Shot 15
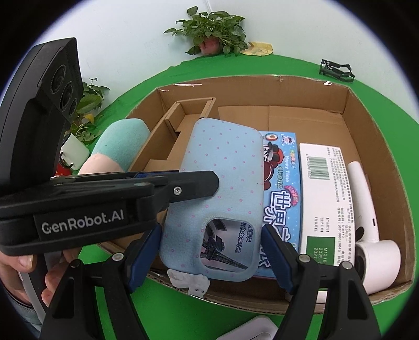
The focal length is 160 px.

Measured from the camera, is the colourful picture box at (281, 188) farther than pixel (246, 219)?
yes
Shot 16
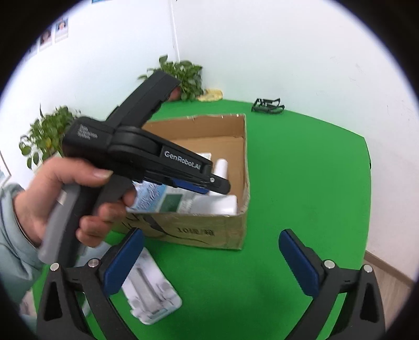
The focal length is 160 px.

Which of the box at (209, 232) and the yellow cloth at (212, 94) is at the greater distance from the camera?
the yellow cloth
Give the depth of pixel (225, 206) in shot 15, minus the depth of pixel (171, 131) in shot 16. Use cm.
-38.6 cm
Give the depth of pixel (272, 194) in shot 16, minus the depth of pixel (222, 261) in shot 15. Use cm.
16.4 cm
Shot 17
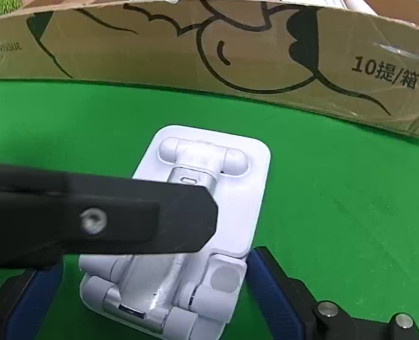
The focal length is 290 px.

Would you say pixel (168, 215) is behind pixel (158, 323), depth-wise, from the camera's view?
no
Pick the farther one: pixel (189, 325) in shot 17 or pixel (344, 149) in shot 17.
pixel (344, 149) in shot 17
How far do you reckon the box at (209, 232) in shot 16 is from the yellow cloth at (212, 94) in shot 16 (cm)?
roughly 109.4 cm
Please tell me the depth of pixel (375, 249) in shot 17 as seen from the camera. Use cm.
roughly 12.6 cm
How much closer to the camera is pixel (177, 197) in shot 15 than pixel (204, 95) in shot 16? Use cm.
97.2 cm
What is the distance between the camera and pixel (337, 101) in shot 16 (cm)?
roughly 51.1 cm
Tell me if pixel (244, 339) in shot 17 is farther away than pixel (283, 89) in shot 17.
no
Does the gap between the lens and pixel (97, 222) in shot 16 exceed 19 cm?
no
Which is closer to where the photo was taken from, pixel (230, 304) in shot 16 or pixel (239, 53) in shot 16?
pixel (230, 304) in shot 16
